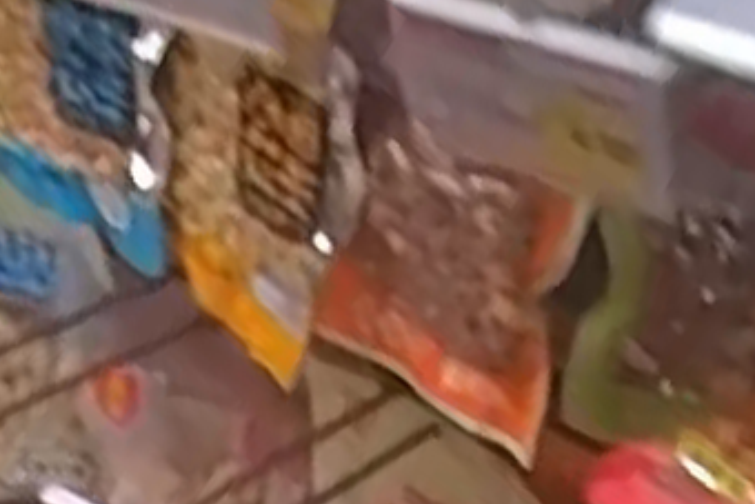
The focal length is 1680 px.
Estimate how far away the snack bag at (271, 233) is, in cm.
70.0
